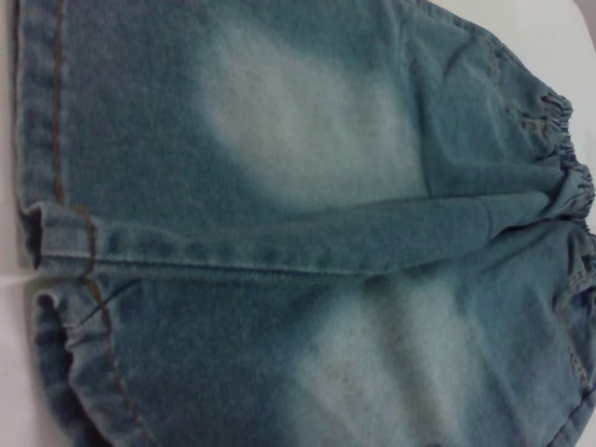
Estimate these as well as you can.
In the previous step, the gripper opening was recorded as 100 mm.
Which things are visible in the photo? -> A denim garment and the white surface beneath it are visible.
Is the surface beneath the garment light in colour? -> Yes, the surface beneath the garment is light in colour.
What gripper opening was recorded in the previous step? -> The recorded gripper opening was 100 mm.
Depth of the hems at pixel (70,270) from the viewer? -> 190 mm.
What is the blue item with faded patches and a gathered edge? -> A pair of denim shorts
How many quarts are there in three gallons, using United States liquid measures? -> There are 12 quarts in three gallons.
